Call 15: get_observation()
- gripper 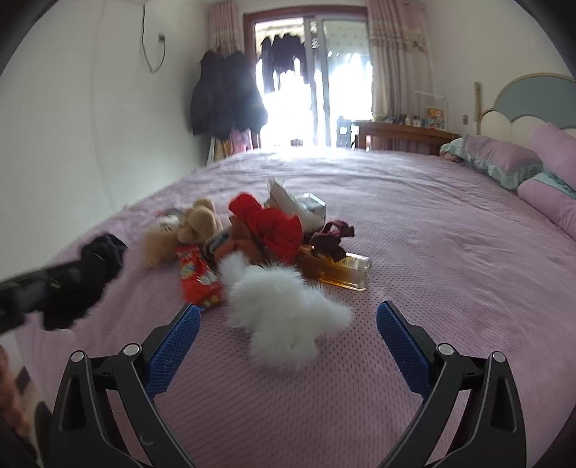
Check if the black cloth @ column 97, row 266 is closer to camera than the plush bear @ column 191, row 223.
yes
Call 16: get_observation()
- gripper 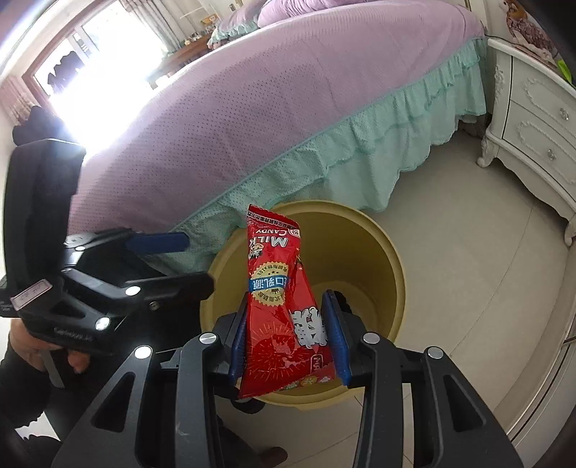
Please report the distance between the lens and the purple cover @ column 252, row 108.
21.9 cm
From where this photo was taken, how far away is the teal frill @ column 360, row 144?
32.6 cm
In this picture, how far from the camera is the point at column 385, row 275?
28.7 cm
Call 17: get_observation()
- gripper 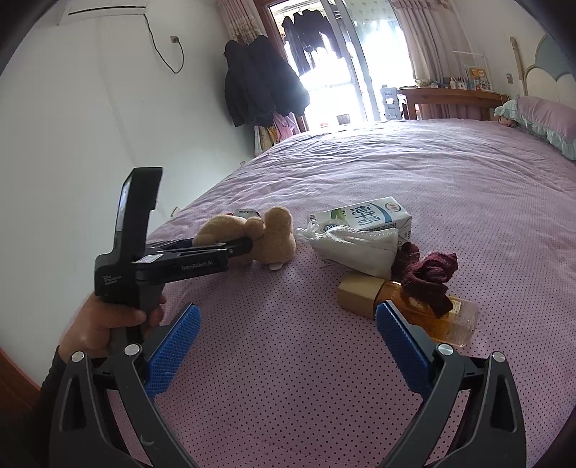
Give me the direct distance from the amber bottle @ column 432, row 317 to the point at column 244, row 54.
233.1 cm
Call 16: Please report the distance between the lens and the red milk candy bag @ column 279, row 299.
9.9 cm
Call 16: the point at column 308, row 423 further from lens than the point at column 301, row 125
yes
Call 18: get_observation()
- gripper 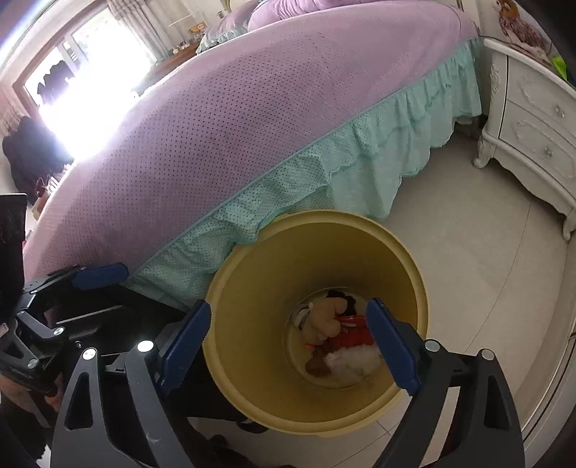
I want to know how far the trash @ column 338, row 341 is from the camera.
40.6 cm
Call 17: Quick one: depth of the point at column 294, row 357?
16.2 cm
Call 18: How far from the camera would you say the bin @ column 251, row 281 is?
35.9 cm
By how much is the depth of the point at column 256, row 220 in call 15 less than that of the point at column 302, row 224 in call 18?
6.9 cm
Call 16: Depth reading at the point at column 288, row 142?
27.5 cm
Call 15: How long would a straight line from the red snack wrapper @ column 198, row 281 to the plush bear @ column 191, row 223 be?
8.6 cm
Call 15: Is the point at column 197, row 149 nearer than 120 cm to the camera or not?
no
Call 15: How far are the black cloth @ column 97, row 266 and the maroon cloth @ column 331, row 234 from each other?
20.1 cm
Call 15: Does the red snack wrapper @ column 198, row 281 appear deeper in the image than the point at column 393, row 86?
no
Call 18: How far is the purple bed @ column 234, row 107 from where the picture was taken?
18.5 cm
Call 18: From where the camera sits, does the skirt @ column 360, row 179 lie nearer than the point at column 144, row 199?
no
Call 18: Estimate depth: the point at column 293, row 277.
42.4 cm
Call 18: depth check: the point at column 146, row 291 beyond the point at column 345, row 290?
no
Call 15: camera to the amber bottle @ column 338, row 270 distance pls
21.8 cm
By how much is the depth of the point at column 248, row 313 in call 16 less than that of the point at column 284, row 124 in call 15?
238.7 cm
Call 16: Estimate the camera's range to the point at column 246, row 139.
24.3 cm
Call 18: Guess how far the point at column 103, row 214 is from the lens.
16.4 cm
